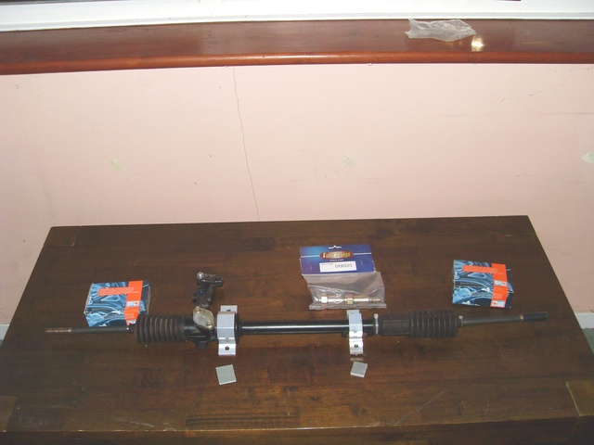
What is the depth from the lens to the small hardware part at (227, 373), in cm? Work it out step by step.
Edge pixels: (223, 365), (227, 384)
Physical size parallel to the image plane ≈ 3.7 cm
Size in the image = √((227 − 223)² + (384 − 365)²) = 19 px
Focal length ≈ 600 px
Distance from the camera = focal length × physical size ÷ size in the image = 600 × 3.7 ÷ 19 = 116.8 cm
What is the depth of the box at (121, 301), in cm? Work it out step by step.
Edge pixels: (84, 306), (150, 301)
Physical size parallel to the image plane ≈ 14.0 cm
Size in the image = √((150 − 84)² + (306 − 301)²) = 66 px
Distance from the camera = focal length × physical size ÷ size in the image = 600 × 14.0 ÷ 66 = 127.3 cm
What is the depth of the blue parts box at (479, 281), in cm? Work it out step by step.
Edge pixels: (452, 286), (513, 286)
Physical size parallel to the image plane ≈ 13.2 cm
Size in the image = 513 − 452 = 61 px
Distance from the camera = focal length × physical size ÷ size in the image = 600 × 13.2 ÷ 61 = 129.8 cm
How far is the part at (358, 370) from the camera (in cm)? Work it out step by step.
Edge pixels: (361, 361), (356, 377)
Physical size parallel to the image plane ≈ 3.2 cm
Size in the image = √((361 − 356)² + (377 − 361)²) = 17 px
Distance from the camera = focal length × physical size ÷ size in the image = 600 × 3.2 ÷ 17 = 112.9 cm
